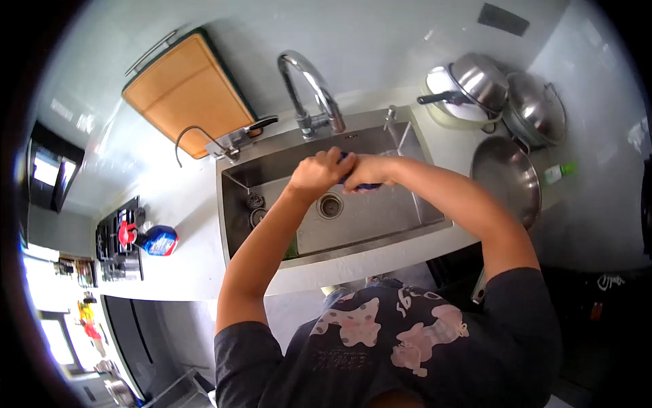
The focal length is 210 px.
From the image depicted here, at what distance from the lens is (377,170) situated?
34.6 cm

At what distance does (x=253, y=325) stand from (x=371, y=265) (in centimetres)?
41.0

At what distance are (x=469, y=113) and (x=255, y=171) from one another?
91.0cm

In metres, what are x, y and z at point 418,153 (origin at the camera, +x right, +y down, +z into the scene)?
(0.274, -0.181, 0.673)

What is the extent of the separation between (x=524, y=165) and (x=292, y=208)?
74.3 cm

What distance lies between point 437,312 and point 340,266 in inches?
14.71

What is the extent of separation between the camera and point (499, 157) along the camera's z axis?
1.771ft

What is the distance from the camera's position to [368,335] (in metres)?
0.288

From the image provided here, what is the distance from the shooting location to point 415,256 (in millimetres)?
558

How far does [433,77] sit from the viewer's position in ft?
1.726

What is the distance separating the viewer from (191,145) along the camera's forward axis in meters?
0.593

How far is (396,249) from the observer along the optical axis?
1.842 feet

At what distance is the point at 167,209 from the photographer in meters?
0.653

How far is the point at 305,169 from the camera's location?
340 mm

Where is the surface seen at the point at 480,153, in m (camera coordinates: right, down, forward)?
(0.477, -0.177, 0.578)

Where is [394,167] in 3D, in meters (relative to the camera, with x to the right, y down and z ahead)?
(0.090, -0.063, 0.333)
